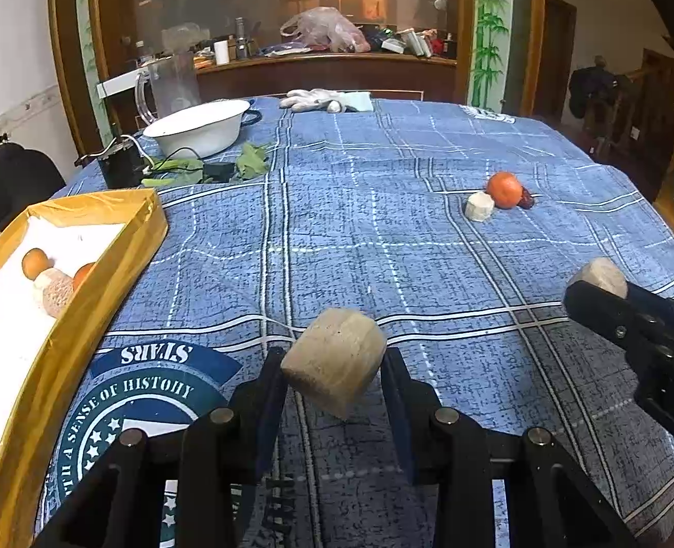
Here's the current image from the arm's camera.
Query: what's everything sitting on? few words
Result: A blue patterned tablecloth
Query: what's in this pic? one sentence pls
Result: A black gripper holds a pale beige chunk over a cloth-covered table, with a yellow-edged box on the left and a white basin further back.
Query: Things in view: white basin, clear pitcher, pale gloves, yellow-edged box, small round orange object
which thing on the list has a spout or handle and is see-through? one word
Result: Pitcher
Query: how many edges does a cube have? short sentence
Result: A cube has 12 edges.
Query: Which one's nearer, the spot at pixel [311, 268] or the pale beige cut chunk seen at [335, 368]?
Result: Should be the pale beige cut chunk seen at [335, 368].
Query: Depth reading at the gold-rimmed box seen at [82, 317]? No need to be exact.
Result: I'd say 146 mm.
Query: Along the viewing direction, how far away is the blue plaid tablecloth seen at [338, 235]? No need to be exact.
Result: Around 238 mm.
